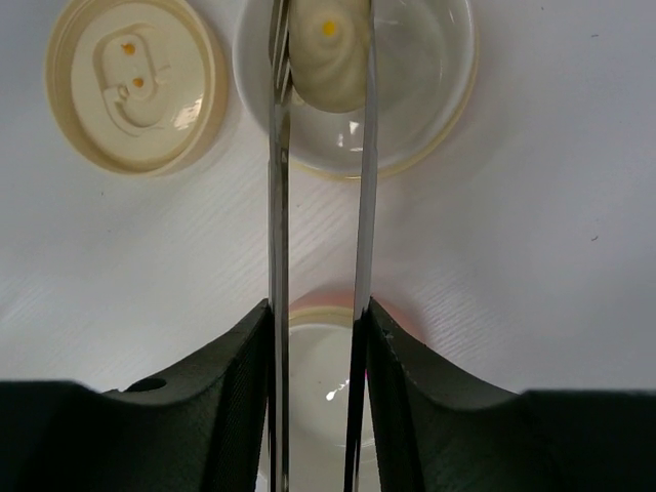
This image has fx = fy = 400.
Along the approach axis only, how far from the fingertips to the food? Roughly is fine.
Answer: 6 centimeters.
